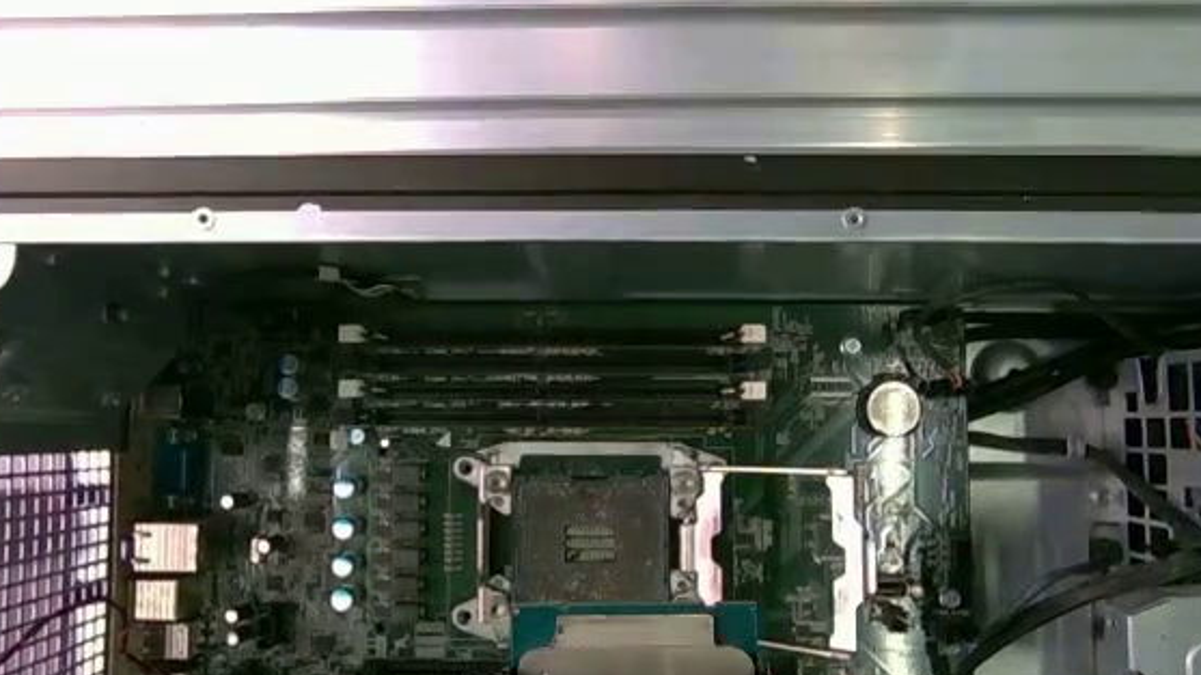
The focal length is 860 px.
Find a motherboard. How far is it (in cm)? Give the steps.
Position in the image: (395, 471)
Opposite edges: (134, 536), (969, 542)
Apparent span = sqrt((969 - 134)**2 + (542 - 536)**2) = 835 px
Physical span ~ 30.1 cm
Depth = focal length * physical span / apparent span = 860 * 30.1 / 835 = 31.0 cm
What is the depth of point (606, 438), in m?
0.33
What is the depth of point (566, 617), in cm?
15.3
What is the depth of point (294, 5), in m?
0.36
